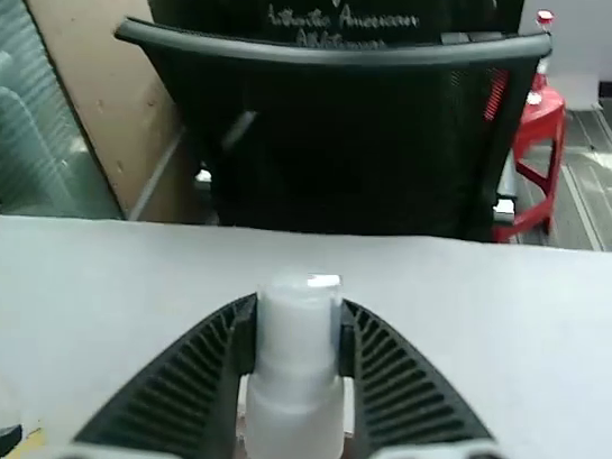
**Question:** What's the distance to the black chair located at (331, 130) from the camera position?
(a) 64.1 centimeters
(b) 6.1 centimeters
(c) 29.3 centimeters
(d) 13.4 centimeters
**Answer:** a

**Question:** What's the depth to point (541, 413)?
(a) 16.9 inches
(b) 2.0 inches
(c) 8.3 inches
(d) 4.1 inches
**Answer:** a

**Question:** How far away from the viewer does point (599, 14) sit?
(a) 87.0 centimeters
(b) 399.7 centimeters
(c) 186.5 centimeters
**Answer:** c

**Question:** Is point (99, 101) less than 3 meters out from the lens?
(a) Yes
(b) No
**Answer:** a

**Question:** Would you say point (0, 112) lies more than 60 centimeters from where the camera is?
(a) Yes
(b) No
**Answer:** a

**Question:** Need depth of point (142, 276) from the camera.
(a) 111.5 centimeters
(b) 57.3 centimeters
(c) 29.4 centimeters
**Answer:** b

